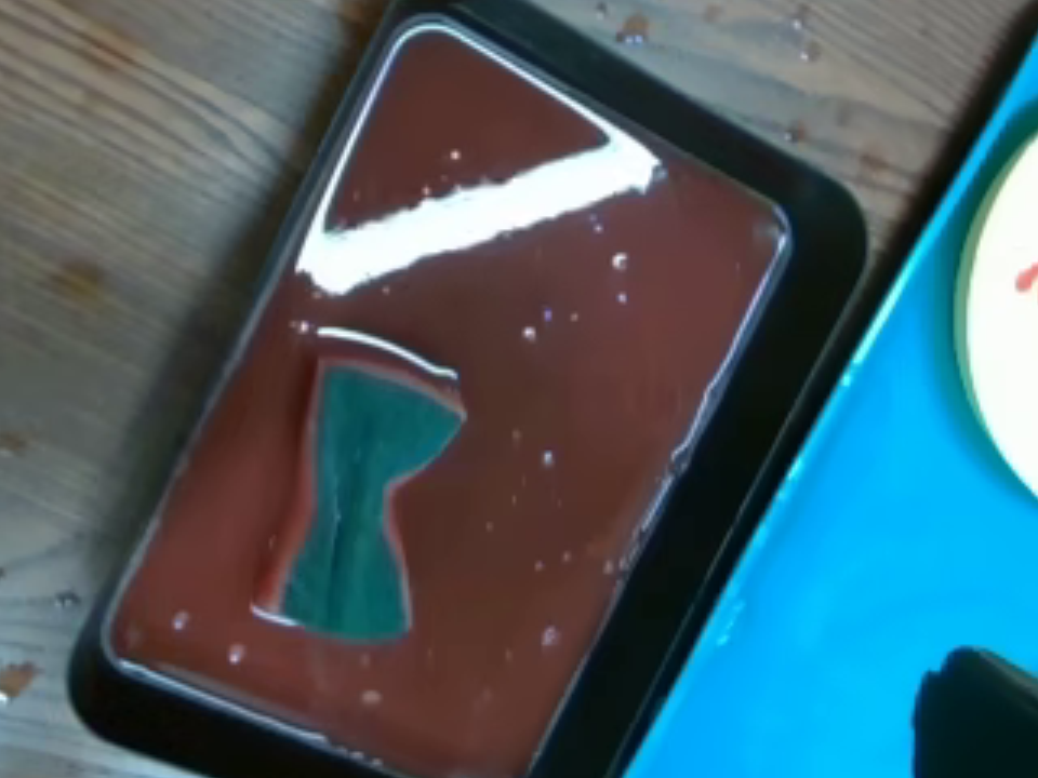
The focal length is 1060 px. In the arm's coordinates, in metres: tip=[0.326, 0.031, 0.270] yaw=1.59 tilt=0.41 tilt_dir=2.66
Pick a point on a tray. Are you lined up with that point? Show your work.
Tray: at (909, 562)
Where the gripper would land: (247, 342)
Error right in the image ≈ 0.263 m
Error up in the image ≈ -0.094 m
Image right, in the arm's axes = (cos(yaw), sin(yaw)) = (cos(1.59), sin(1.59)) = (-0.019, 1.000)
Image up, in the arm's axes = (-sin(yaw), cos(yaw)) = (-1.000, -0.019)
Move = error right · image right + error up · image up = 0.263 · (-0.019, 1.000) + (-0.094) · (-1.000, -0.019) = (0.089, 0.265) m
Target = tip + move = (0.326, 0.031) + (0.089, 0.265) = (0.415, 0.296) m
Length of the move = √(0.089² + 0.265²) = 0.280 m
Lined up (within 0.02 m)? 0.280 ≥ 0.02, so no
